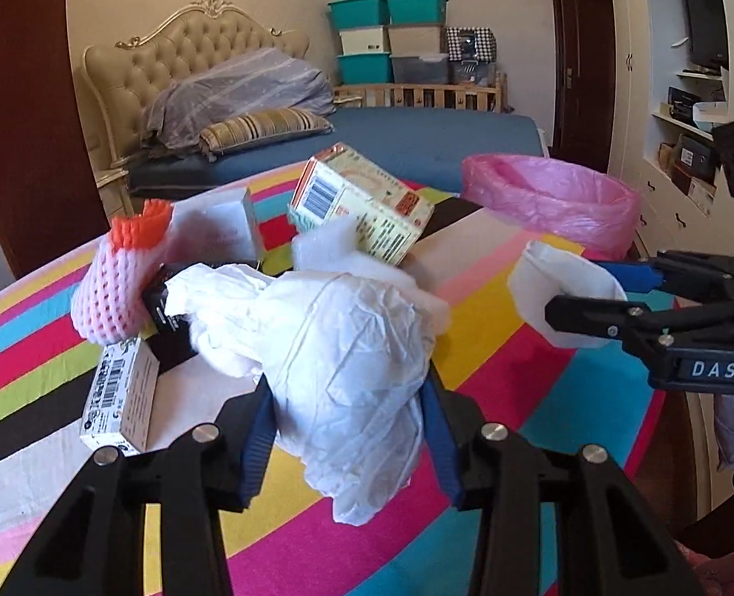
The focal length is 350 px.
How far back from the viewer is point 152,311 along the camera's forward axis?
0.722 ft

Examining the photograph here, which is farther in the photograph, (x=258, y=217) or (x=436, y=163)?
(x=436, y=163)

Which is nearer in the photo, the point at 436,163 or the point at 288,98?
the point at 436,163

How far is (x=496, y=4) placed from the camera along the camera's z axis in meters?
2.645

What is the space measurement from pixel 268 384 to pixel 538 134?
1875mm

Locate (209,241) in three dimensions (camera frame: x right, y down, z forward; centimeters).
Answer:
(-13.2, -4.7, 27.2)

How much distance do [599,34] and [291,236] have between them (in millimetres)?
4087

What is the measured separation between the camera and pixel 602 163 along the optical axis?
301.8cm

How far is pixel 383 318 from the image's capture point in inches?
3.84

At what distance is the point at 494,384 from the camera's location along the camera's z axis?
18.9cm

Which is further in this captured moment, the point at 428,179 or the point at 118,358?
the point at 428,179

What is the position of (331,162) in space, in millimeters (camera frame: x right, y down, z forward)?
(-26, -102, 249)

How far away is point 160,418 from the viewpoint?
17.6 centimetres

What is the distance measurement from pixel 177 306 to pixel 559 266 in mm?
189

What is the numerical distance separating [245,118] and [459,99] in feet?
7.564

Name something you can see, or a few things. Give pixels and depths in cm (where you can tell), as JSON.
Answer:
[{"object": "striped counter", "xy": [12, 339]}, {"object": "pink bag", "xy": [551, 196]}, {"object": "striped table", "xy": [41, 339]}, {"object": "crumpled white plastic bag", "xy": [341, 356], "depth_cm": 9.3}]

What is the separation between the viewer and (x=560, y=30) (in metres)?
2.446

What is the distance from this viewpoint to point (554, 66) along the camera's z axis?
9.245 feet
